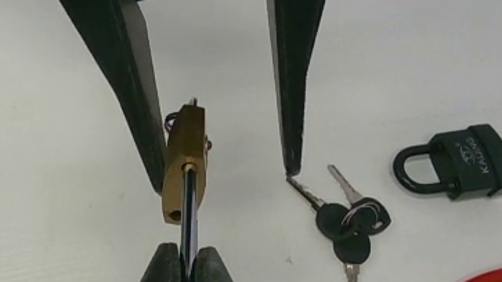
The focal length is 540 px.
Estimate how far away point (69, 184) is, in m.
0.381
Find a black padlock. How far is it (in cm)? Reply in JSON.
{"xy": [472, 159], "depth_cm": 40.6}
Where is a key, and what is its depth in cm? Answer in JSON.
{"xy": [368, 217], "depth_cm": 38.9}
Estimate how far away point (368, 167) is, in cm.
42.1
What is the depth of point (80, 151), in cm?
39.4
